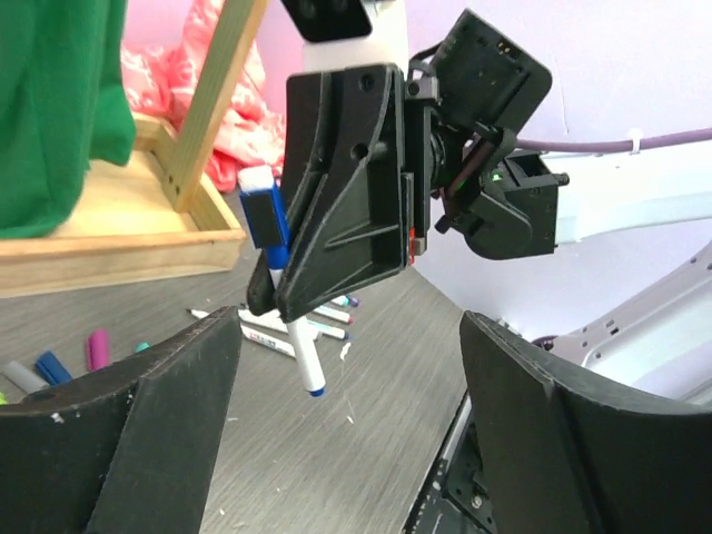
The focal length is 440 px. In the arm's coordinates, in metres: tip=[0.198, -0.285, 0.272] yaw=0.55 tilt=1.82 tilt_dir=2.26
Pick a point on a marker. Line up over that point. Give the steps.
Marker: pixel (339, 316)
Spot straight below the gripper: below the picture
Offset right in the picture ~ 0.109 m
Offset up in the picture ~ 0.304 m
Picture right, in the arm's axes = (cos(yaw), sin(yaw)) = (cos(0.55), sin(0.55)) = (0.853, 0.523)
Picture up, in the arm's axes = (-sin(yaw), cos(yaw)) = (-0.523, 0.853)
Move = offset right * picture right + offset up * picture up = 0.109 * (0.853, 0.523) + 0.304 * (-0.523, 0.853) = (-0.066, 0.316) m
Goal = tip + move = (0.198, -0.285) + (-0.066, 0.316) = (0.132, 0.031) m
Length of the move = sqrt((-0.066)**2 + 0.316**2) = 0.323 m
Lined up before moving (within 0.02 m)? 0.323 >= 0.02, so no
